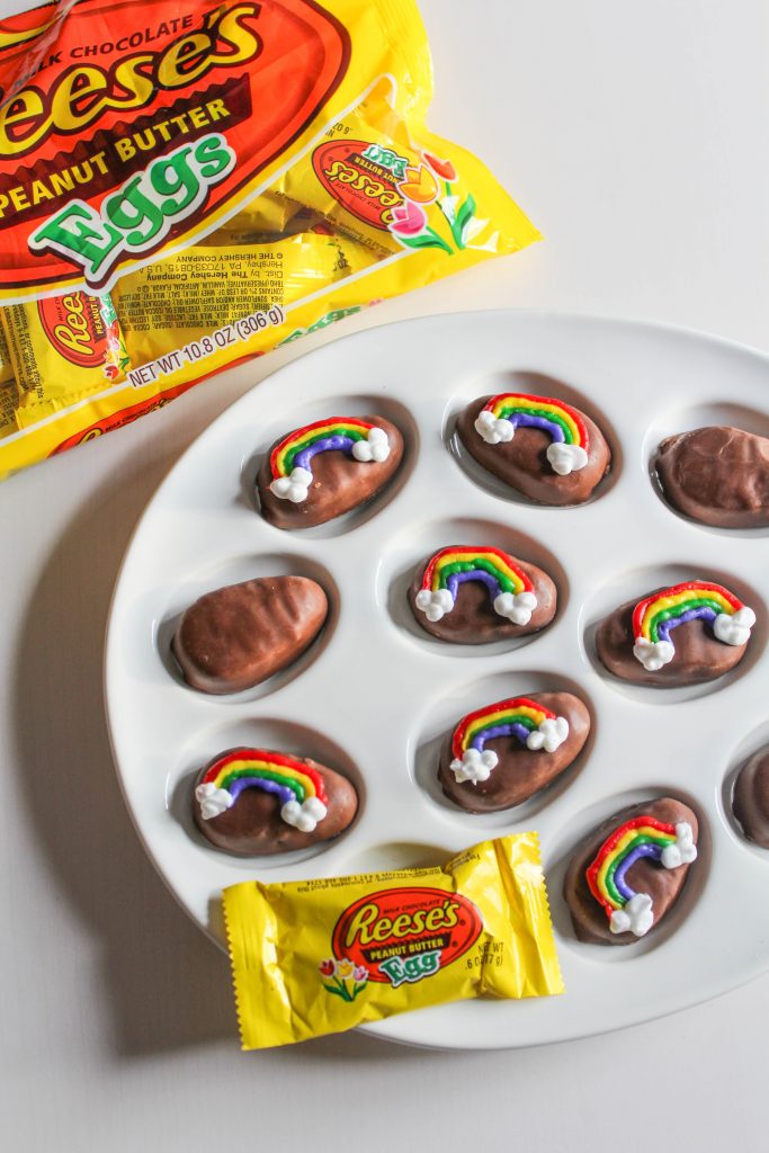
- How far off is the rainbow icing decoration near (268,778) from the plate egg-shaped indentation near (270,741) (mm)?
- About 20 millimetres.
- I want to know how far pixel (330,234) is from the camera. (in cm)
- Around 58.3 centimetres.
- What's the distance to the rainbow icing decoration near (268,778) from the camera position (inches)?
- About 20.8 inches.
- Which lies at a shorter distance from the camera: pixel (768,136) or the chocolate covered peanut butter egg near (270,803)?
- Closer: the chocolate covered peanut butter egg near (270,803)
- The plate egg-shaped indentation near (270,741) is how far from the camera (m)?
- Roughly 0.546 metres.
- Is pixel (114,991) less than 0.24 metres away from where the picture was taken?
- no
